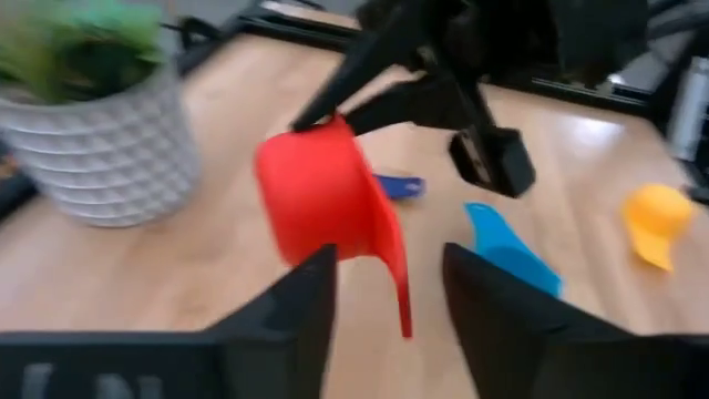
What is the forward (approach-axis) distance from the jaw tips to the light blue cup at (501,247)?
0.182 meters.
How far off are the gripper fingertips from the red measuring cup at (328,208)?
0.054 meters.
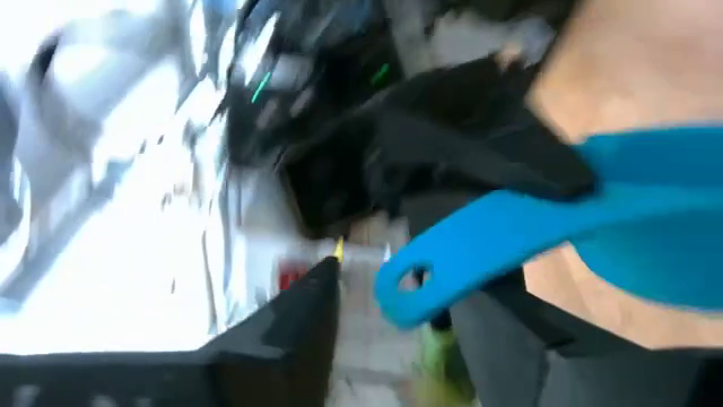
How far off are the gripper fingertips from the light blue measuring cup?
0.032 meters.
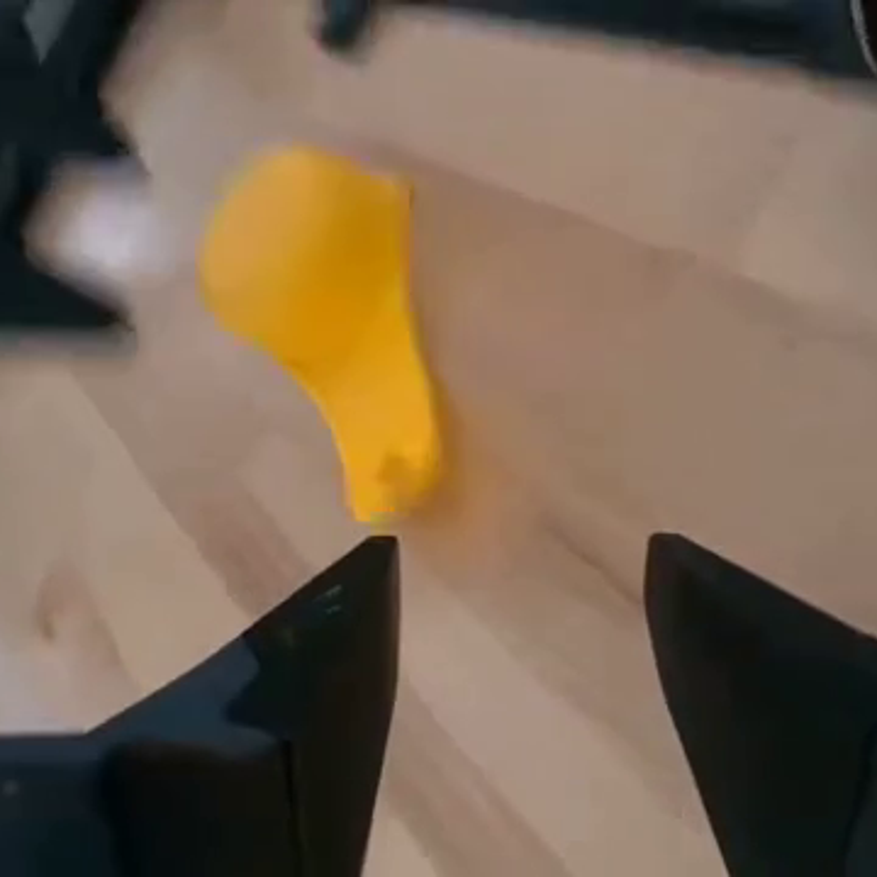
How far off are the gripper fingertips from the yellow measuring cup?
0.134 meters.
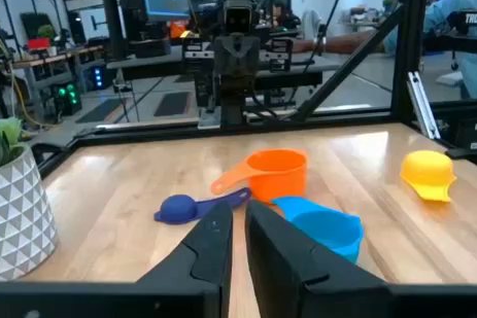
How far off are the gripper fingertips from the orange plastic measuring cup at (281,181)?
0.333 meters.
